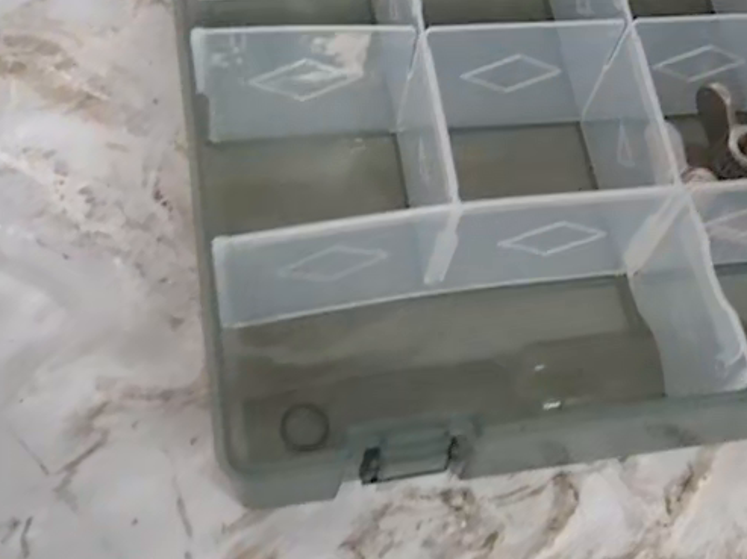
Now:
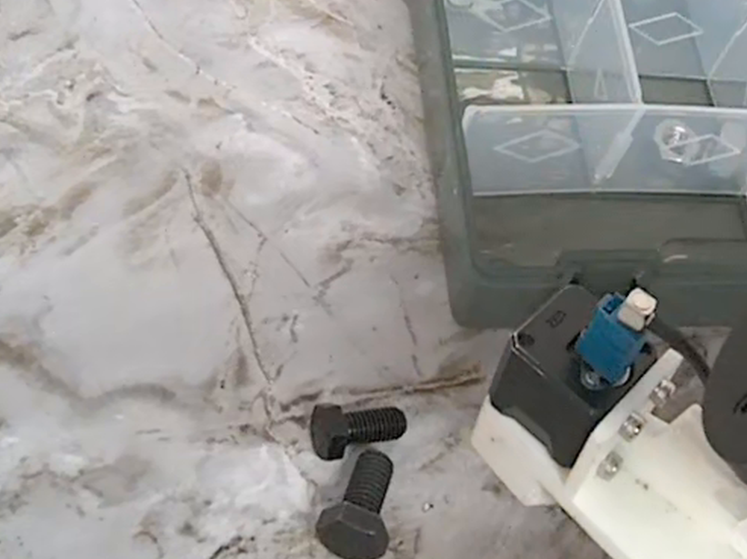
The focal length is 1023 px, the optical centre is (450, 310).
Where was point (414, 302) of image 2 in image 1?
[189, 477]
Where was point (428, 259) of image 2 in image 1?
[208, 416]
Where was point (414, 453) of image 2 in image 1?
out of view
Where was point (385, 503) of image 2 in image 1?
out of view
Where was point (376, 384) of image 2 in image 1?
out of view
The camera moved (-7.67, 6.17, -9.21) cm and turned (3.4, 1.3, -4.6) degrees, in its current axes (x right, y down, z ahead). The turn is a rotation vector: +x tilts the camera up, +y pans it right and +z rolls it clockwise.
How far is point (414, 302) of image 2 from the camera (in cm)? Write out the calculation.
Match in image 1: (189, 477)
Lens distortion: small, but non-square pixels can throw off triangulation
Depth by eye ≈ 39.9 cm
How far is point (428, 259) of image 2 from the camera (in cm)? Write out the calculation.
Match in image 1: (208, 416)
Lens distortion: small, but non-square pixels can throw off triangulation
Depth by eye ≈ 40.9 cm
